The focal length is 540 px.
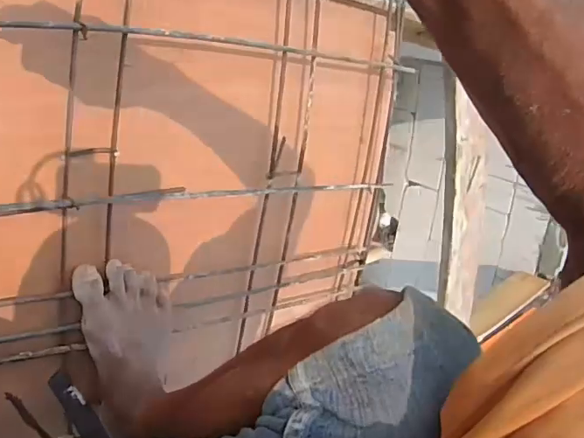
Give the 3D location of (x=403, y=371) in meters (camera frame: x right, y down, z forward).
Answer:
(0.056, 0.070, 0.246)

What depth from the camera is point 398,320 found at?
0.258 m

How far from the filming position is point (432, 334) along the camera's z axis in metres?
0.267

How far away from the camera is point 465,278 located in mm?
1171

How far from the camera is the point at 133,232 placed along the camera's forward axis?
52.2 centimetres

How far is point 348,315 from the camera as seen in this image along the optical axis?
0.293 metres

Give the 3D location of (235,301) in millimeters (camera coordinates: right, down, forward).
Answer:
(-70, 105, 675)

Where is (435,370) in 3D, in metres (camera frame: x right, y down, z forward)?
(0.074, 0.073, 0.253)

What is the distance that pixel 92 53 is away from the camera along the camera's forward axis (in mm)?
417

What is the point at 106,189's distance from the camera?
479mm

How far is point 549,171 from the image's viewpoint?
209mm

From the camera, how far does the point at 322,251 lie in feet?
2.502
